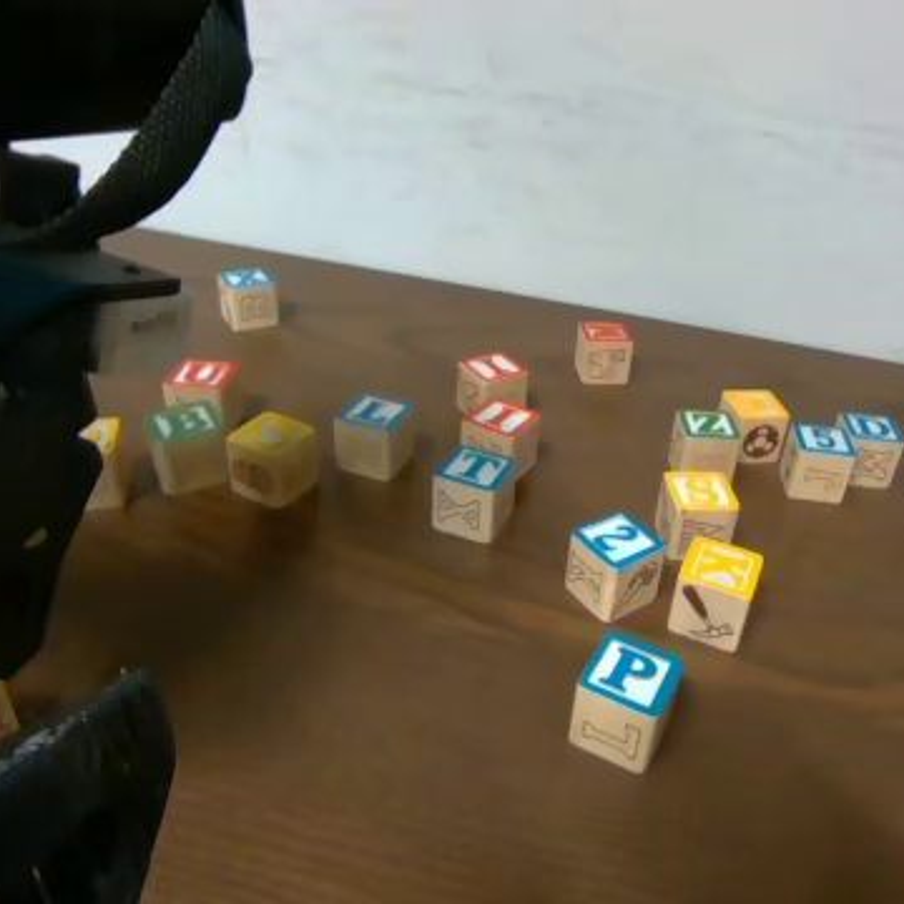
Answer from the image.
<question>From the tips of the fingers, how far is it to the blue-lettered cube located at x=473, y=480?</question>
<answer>Roughly 0.273 meters</answer>
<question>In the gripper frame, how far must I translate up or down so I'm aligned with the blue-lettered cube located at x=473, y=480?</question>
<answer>Down 0.092 meters</answer>
